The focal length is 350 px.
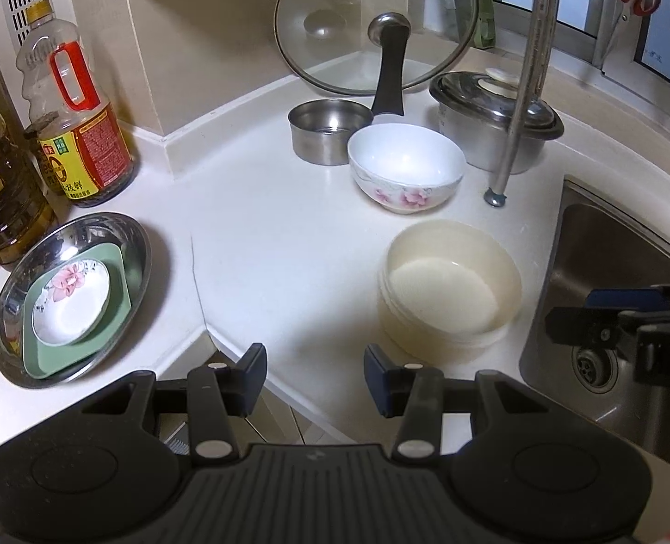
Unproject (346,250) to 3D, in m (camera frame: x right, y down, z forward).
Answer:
(0.011, -0.020, 0.326)

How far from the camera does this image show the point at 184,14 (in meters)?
0.293

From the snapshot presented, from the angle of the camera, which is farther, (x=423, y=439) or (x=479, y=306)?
(x=479, y=306)

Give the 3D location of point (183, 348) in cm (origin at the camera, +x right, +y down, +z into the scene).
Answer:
(-12.0, 6.2, 25.2)

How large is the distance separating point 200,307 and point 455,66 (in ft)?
1.987

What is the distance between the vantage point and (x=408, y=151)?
369 millimetres

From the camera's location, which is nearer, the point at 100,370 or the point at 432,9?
the point at 100,370

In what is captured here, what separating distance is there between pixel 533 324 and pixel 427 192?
0.159 metres

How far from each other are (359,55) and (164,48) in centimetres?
44.8

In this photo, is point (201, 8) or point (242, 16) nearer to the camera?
point (201, 8)

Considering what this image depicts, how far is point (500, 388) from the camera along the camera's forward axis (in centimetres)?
8.3

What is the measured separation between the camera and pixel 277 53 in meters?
0.459

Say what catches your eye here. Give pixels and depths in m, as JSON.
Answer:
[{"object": "cream bowl", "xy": [451, 288], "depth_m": 0.292}, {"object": "green square plate", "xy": [107, 330], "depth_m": 0.241}, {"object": "steel dish", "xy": [137, 247], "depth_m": 0.277}, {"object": "white flowered bowl", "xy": [405, 168], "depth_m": 0.371}, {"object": "small flowered saucer", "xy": [69, 305], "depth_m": 0.263}, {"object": "metal pole", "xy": [520, 98], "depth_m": 0.282}]

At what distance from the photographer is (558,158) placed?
1.529 ft

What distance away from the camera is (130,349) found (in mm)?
247

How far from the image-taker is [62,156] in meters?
0.303

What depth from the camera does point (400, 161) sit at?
37.0 centimetres

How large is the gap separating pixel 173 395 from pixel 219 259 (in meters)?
0.245
